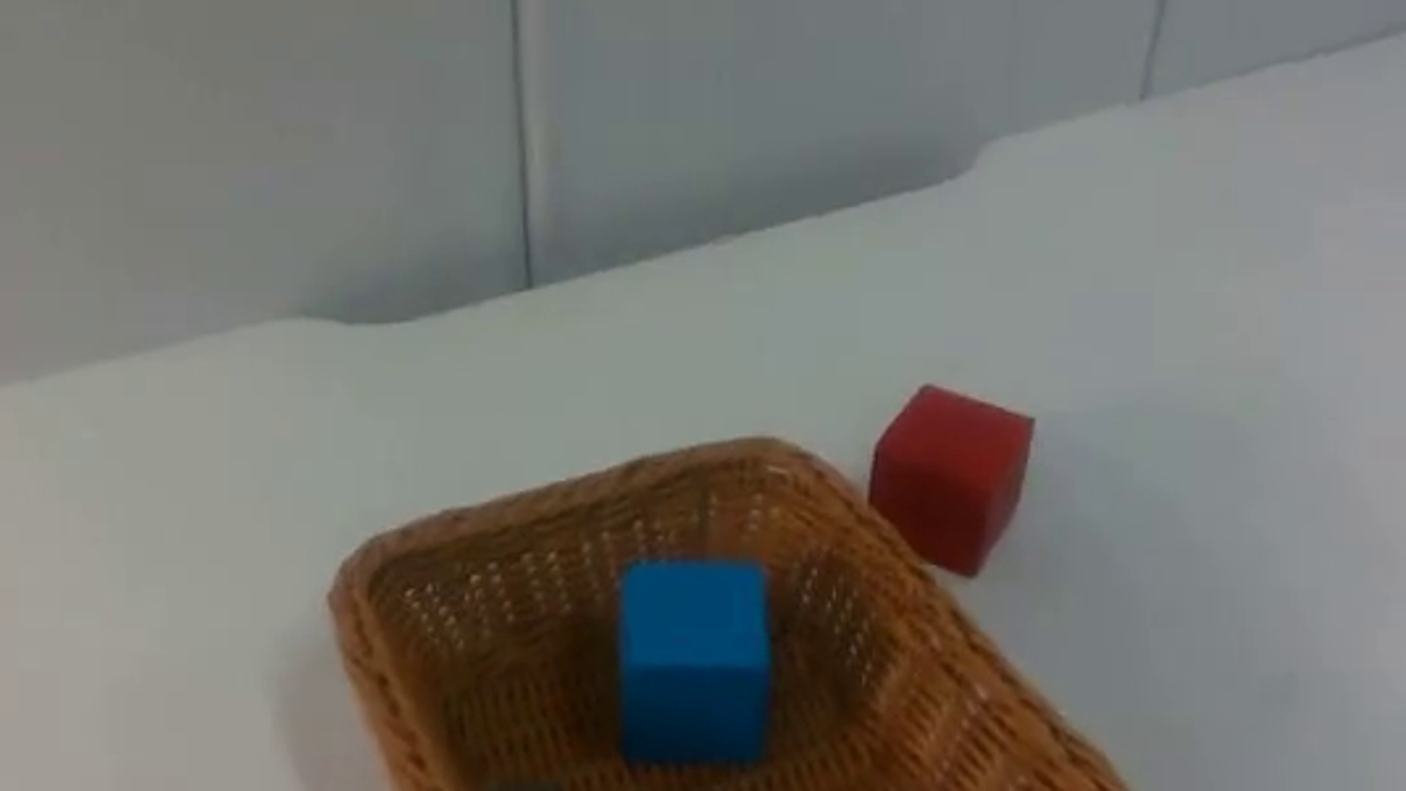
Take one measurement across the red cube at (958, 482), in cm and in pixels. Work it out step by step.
Actual span ≈ 6.1 cm
Opposite edges: (876, 455), (1016, 502)
Span in the image = √((1016 - 876)² + (502 - 455)²) = 148 px
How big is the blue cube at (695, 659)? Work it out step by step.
Actual span ≈ 6.7 cm
Opposite edges: (695, 563), (695, 760)
Span in the image = 760 - 563 = 197 px
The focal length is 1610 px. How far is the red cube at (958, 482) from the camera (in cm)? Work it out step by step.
Depth = focal length · actual span / span in the image = 1610 · 6.1 / 148 = 66.4 cm
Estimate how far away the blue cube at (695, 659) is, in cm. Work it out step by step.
Depth = focal length · actual span / span in the image = 1610 · 6.7 / 197 = 54.8 cm
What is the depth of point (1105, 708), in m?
0.59
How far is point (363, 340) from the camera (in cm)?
79.1
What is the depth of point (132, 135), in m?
0.71
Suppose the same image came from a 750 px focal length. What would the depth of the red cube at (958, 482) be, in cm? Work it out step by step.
Depth = focal length · actual span / span in the image = 750 · 6.1 / 148 = 30.9 cm
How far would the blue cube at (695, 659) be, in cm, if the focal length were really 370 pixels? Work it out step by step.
Depth = focal length · actual span / span in the image = 370 · 6.7 / 197 = 12.6 cm
